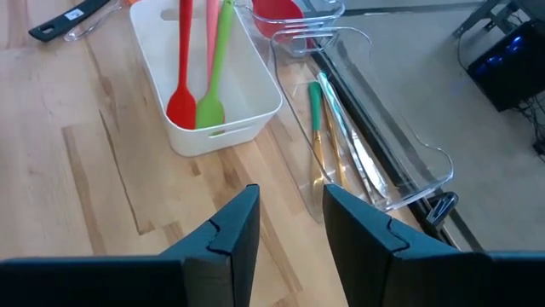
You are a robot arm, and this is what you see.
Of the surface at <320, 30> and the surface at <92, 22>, the surface at <320, 30> is higher.
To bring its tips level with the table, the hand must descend 9.3 in.
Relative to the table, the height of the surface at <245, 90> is 0.7 in.
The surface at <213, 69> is 1.9 in above the table.
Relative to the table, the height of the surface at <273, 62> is 0.0 in.
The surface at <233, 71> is 0.7 in above the table.
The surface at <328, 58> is 0.7 in above the table.
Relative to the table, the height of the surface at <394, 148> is 0.6 in.
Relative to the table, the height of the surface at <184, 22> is 2.9 in.
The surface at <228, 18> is 3.2 in above the table.
